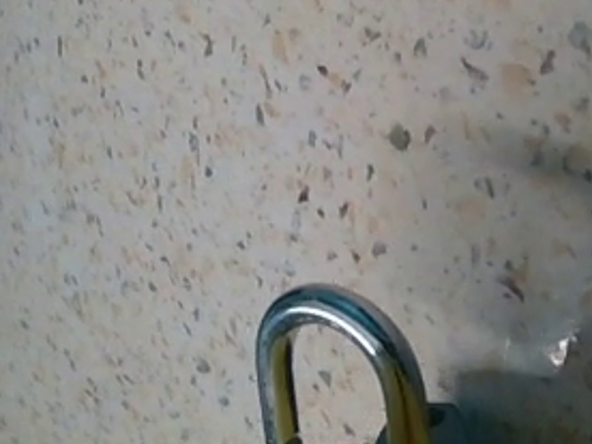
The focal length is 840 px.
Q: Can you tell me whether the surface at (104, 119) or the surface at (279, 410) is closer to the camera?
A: the surface at (279, 410)
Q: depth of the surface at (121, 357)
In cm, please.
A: 18.8 cm
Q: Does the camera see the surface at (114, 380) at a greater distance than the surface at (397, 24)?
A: yes
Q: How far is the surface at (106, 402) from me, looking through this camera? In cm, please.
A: 19.9 cm
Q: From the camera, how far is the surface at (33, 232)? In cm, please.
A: 21.7 cm
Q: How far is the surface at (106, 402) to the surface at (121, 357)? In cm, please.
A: 1.7 cm
